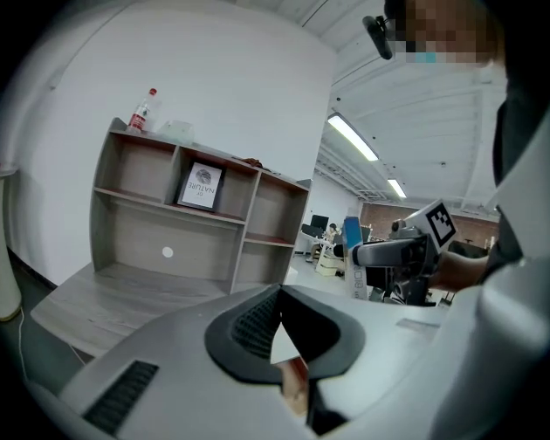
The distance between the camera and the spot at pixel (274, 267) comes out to 72 cm.
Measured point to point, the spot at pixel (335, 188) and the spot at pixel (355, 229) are 461 cm apart.
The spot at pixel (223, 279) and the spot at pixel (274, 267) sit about 29 cm from each other.
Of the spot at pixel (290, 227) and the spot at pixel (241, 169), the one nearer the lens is the spot at pixel (241, 169).
